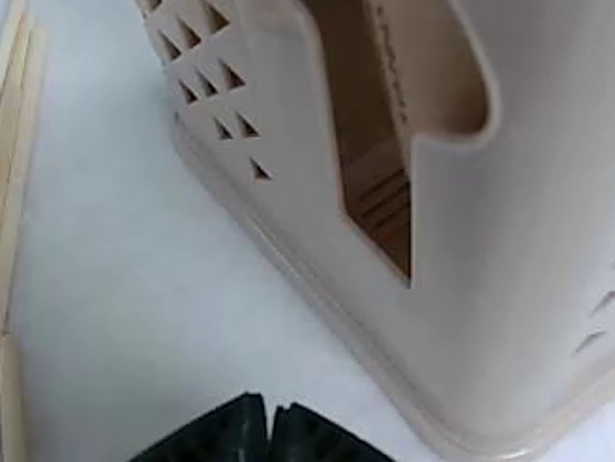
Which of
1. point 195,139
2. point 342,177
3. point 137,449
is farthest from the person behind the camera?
point 195,139

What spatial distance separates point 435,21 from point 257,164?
99 millimetres

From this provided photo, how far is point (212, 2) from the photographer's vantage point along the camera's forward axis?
15.2 centimetres

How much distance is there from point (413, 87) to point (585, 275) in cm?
3.6

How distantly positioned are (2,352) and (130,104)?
0.09m

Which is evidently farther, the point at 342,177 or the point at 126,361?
the point at 126,361

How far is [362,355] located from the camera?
7.91 inches

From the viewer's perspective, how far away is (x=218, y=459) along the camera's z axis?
0.388 feet

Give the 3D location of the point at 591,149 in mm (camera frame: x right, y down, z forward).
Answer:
(31, -9, 93)

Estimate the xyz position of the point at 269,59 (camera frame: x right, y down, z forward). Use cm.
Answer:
(-0.6, -2.8, 14.5)

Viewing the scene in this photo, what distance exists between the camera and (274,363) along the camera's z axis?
205 mm

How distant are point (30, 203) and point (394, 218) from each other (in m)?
0.13

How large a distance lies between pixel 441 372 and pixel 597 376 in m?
0.04

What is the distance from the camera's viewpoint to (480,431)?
176 mm

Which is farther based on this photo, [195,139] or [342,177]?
[195,139]

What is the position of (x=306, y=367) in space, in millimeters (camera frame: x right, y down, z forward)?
(0, 33, 204)

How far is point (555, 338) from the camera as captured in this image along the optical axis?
13.7cm

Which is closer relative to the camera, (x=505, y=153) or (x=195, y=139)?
(x=505, y=153)

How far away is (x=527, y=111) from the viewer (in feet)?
0.29

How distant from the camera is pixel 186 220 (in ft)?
0.76

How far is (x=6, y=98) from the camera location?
0.873 feet

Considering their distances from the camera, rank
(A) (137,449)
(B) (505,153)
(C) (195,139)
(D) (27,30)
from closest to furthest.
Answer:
(B) (505,153) → (A) (137,449) → (C) (195,139) → (D) (27,30)

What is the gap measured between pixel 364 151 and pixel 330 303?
7.0 centimetres
